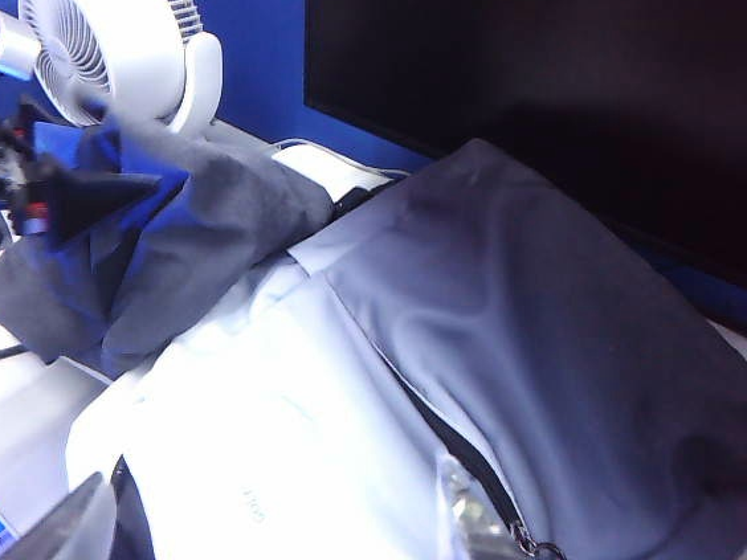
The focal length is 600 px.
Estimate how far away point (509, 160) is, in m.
0.494
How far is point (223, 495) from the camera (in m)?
0.395
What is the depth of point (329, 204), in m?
0.622
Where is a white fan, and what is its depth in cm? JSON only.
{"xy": [115, 23], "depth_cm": 66.2}
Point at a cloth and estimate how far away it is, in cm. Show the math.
Position in the image: (103, 302)
Opposite edges: (8, 328), (244, 148)
Span in the image = sqrt((244 - 8)**2 + (328 - 148)**2) = 297 px
Real span ~ 27.4 cm
Depth = focal length * real span / span in the image = 600 * 27.4 / 297 = 55.4 cm
